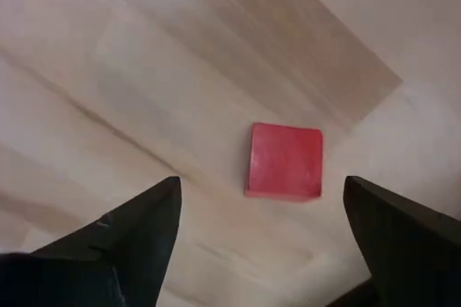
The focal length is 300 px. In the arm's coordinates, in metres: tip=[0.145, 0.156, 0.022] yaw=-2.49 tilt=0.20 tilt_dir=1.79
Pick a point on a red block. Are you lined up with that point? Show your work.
Red block: pixel (286, 147)
Going straight down, the gripper lands at: (270, 165)
Gap right in the picture ≈ 0.006 m
Gap up in the picture ≈ 0.007 m
Picture right, in the arm's axes = (cos(yaw), sin(yaw)) = (cos(-2.49), sin(-2.49)) = (-0.795, -0.606)
Picture up, in the arm's axes = (-sin(yaw), cos(yaw)) = (0.606, -0.795)
Move = gap right × picture right + gap up × picture up = 0.006 × (-0.795, -0.606) + 0.007 × (0.606, -0.795) = (-0.001, -0.009) m
New position = tip + move = (0.145, 0.156) + (-0.001, -0.009) = (0.144, 0.147) m
Distance to move = √((-0.001)² + (-0.009)²) = 0.009 m
Lined up (within 0.02 m)? 0.009 < 0.02, so yes
